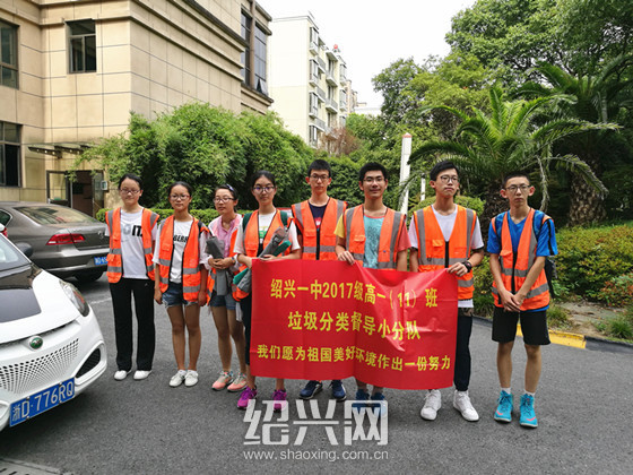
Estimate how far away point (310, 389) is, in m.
3.763
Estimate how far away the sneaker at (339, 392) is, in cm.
380.6
